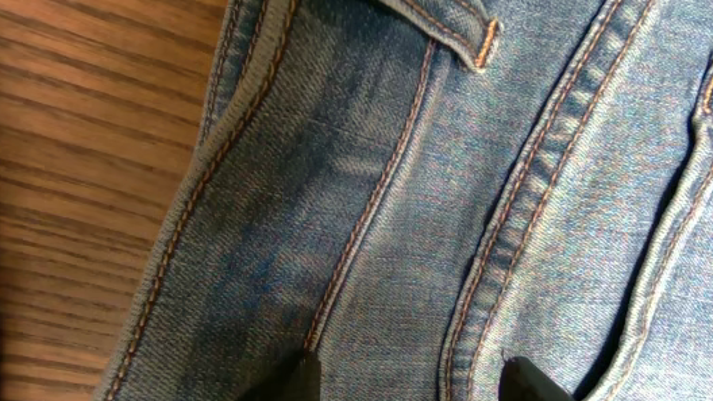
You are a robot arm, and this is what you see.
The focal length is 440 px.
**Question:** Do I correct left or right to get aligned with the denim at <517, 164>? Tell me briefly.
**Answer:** Right, judging by the image.

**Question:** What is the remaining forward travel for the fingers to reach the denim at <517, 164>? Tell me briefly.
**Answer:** 5.2 cm from the fingertips.

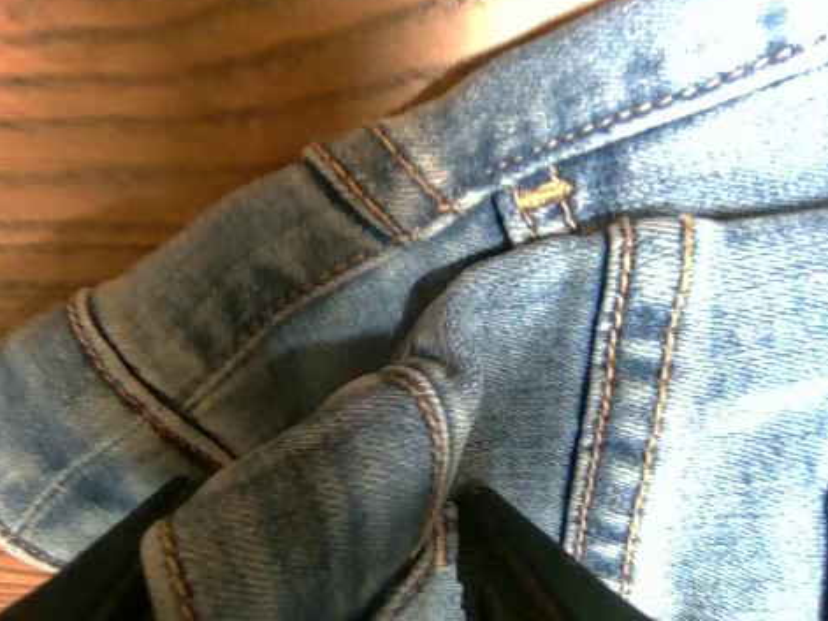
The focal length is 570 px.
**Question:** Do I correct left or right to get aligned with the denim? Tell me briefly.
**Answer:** Right, judging by the image.

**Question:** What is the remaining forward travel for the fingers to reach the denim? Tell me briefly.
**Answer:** 1.2 cm from the fingertips.

